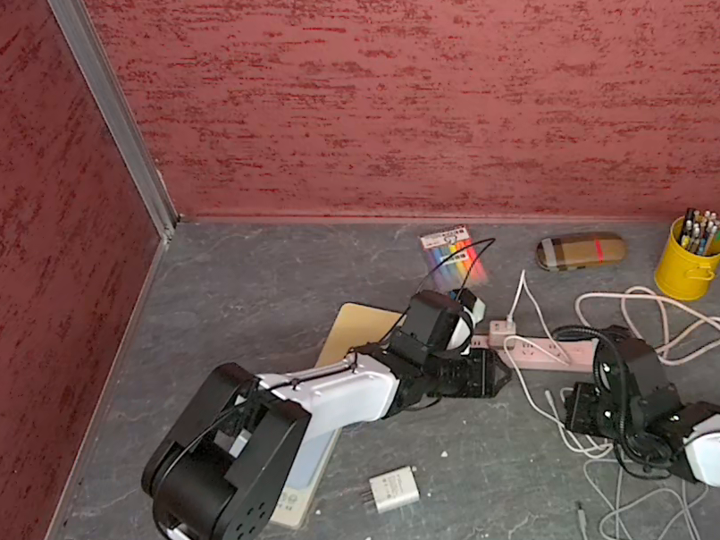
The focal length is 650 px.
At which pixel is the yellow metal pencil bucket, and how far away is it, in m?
(682, 274), 1.070 m
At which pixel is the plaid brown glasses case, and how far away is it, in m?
(553, 253), 1.144 m
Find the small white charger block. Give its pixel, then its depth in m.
(395, 488), 0.882 m
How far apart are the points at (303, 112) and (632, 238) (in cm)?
63.8
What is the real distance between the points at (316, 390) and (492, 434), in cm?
44.2
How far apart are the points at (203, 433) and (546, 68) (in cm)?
75.1
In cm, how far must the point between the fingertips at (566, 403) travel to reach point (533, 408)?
6.7
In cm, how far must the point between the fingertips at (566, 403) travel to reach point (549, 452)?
7.8
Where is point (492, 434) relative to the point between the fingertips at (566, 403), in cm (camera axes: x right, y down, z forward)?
-10.6, 5.1, 2.6
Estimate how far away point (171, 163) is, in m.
1.170
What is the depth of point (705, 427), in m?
0.645
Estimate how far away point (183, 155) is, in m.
1.152
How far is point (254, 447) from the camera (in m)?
0.504
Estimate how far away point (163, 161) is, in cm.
116.9
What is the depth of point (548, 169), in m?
1.167
